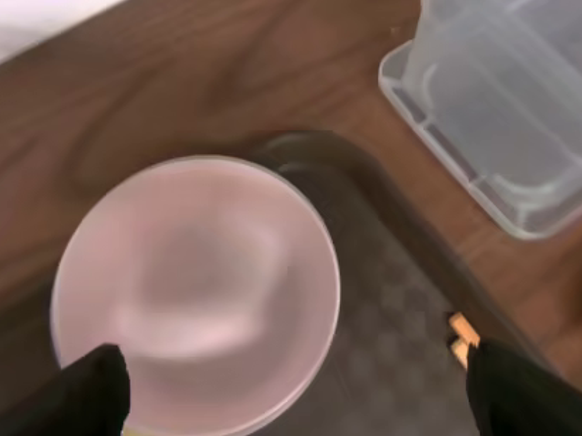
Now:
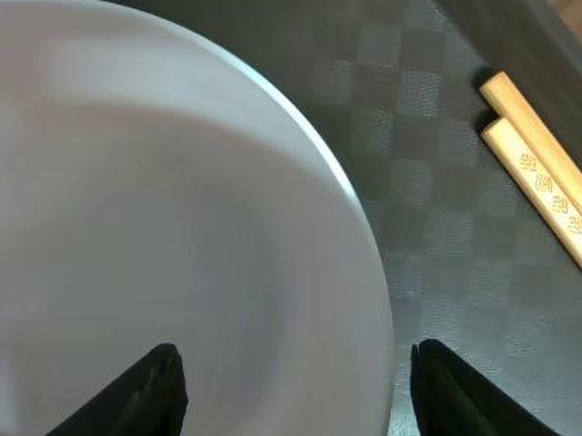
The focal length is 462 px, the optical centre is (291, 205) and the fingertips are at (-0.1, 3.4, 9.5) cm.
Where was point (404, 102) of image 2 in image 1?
[406, 328]
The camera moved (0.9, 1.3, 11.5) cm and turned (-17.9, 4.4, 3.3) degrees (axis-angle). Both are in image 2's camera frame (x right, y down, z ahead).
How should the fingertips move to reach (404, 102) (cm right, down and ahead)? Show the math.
Match in image 1: (406, 328)
Lens distortion: small
With the camera's turn undone = (406, 328) rotated by (17.9, -4.4, -3.3) degrees = (368, 175)
Parallax in y = 175 - 102 = 73 px
Pixels from centre = 175 - 205 = -30 px
Depth = (focal length * move down - pixels from centre * move ahead) / parallax = (462 * 1.3 - (-30) * 11.5) / 73 = (600.6 - (-345)) / 73 = 945.6 / 73 = 13.0 cm
Right of the camera = (x - centre x) * depth / focal length = (404 - 291) * 13.0 / 462 = 3.2 cm
Down from the camera = (y - centre y) * depth / focal length = (102 - 205) * 13.0 / 462 = -2.9 cm
Offset = (right, down, depth) - fingertips = (3.2, -2.9, 13.0) - (-0.1, 3.4, 9.5) = (3.3, -6.3, 3.5) cm
Is that point where the fingertips would close? no
